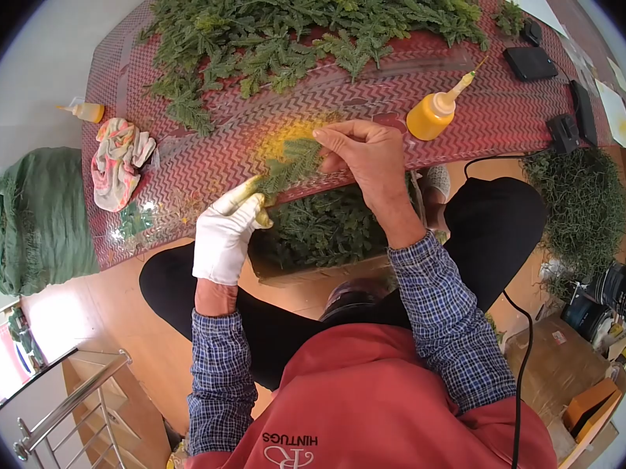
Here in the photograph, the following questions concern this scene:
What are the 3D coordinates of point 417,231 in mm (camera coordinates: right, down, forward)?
(111, -4, 239)

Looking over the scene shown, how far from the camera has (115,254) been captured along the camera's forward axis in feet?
1.571

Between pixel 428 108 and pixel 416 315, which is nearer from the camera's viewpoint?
pixel 428 108

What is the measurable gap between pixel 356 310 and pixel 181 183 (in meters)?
0.458

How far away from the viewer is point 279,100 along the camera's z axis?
1.154 ft

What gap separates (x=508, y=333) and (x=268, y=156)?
117.2 centimetres

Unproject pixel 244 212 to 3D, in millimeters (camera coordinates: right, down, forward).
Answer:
(-80, -26, 274)

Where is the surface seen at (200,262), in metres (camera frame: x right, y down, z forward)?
(-0.132, 0.032, 0.259)

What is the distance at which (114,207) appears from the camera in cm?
44.6

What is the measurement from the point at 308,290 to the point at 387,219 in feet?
2.051

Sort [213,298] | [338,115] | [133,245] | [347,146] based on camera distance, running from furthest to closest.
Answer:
[133,245] → [338,115] → [213,298] → [347,146]

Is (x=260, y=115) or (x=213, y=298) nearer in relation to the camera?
(x=213, y=298)

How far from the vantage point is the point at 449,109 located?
22.3 cm

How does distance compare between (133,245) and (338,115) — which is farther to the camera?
(133,245)

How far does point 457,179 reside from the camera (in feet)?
2.141

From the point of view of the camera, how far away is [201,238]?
0.264m

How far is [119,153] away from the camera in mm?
368

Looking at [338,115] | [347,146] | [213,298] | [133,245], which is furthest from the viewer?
[133,245]

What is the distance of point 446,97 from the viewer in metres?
0.210

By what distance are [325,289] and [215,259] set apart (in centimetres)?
59.1

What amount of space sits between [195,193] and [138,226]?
0.636 ft

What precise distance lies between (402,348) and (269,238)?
40.6 centimetres

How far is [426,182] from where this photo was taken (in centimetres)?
66.2
